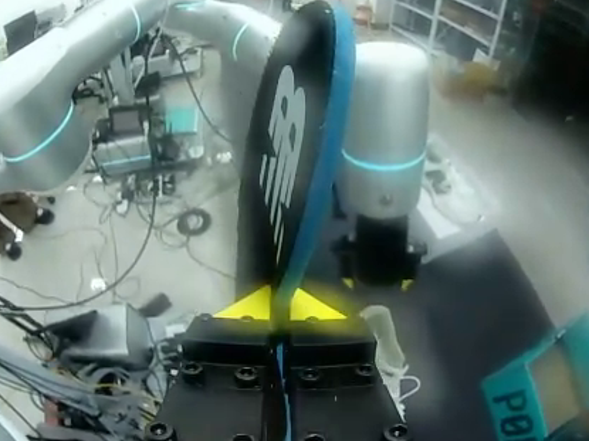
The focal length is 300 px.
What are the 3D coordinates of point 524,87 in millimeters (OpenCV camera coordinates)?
(3074, -1601, 2785)

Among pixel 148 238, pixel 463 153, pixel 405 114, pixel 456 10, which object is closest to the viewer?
pixel 405 114

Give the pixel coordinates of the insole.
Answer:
(291, 159)

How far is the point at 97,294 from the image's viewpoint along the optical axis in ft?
4.438

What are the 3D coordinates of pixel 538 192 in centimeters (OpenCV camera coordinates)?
(219.4, -15.5, 202.4)

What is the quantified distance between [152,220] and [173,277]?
1.383 feet

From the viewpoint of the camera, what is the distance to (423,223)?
2.179 ft

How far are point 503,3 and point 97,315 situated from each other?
419.4 centimetres

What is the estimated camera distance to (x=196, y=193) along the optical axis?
1838mm

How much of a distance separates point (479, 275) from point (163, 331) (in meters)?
1.202

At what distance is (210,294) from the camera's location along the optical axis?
143.0 cm

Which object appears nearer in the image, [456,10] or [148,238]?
[148,238]

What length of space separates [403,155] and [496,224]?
65.6 centimetres

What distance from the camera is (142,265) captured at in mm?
1496

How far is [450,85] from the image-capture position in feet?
9.019

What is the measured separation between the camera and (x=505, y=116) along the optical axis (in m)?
2.751

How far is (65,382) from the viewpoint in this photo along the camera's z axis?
0.682 m

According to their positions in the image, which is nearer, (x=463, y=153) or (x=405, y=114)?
(x=405, y=114)
